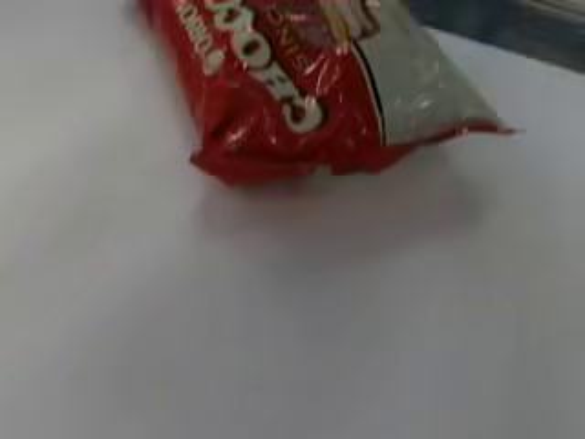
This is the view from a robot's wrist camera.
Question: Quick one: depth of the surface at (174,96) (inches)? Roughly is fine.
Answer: about 13 in

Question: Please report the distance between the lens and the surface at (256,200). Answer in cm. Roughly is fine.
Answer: about 30 cm

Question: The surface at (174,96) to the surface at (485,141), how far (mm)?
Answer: about 194 mm

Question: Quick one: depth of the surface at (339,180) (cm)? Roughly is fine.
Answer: about 32 cm

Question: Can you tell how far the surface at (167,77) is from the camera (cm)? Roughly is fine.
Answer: about 35 cm

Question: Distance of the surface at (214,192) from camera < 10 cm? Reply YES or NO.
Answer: NO

